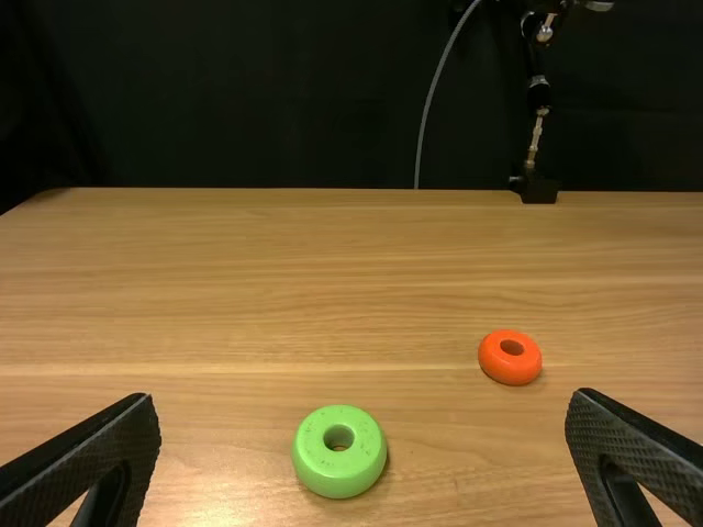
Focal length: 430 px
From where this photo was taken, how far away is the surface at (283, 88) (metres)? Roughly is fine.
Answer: The estimated depth of the surface at (283, 88) from the camera is 0.63 m.
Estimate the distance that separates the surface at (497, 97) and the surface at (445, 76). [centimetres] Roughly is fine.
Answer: The 3D distance between the surface at (497, 97) and the surface at (445, 76) comes to 9 cm.
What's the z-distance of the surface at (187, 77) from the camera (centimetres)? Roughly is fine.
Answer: Seen from the camera, the surface at (187, 77) lies at a depth of 62 cm.
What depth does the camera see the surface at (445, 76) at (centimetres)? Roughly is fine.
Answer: Seen from the camera, the surface at (445, 76) lies at a depth of 63 cm.
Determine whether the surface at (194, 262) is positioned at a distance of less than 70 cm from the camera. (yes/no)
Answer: Yes
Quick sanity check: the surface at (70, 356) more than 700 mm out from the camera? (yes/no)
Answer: No
